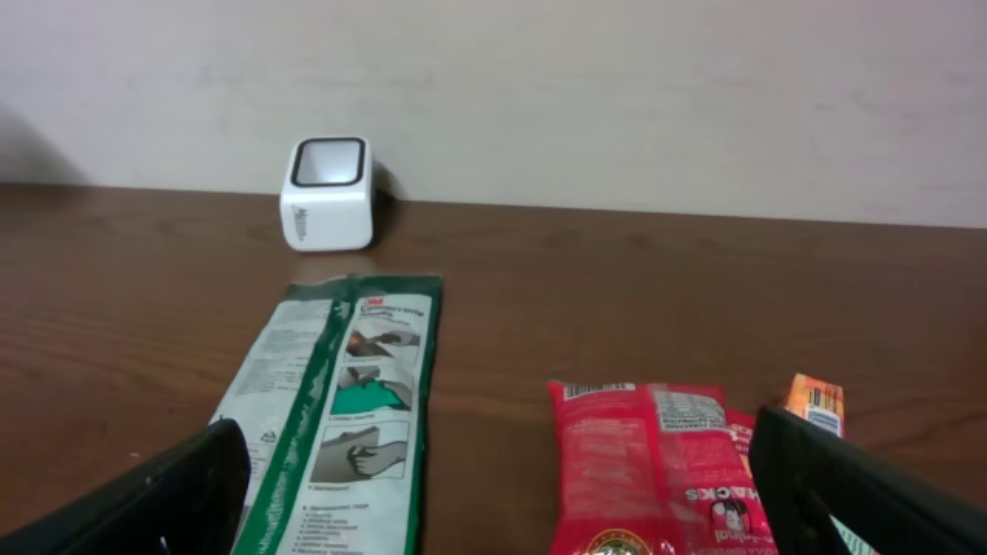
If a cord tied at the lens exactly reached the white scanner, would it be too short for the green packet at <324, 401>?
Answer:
no
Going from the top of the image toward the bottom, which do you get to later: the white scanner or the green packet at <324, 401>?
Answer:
the green packet
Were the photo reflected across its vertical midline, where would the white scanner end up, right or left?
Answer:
right
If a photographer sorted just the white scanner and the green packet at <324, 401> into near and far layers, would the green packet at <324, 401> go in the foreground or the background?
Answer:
the foreground
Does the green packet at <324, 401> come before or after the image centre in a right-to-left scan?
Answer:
after
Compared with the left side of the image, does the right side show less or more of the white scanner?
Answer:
less
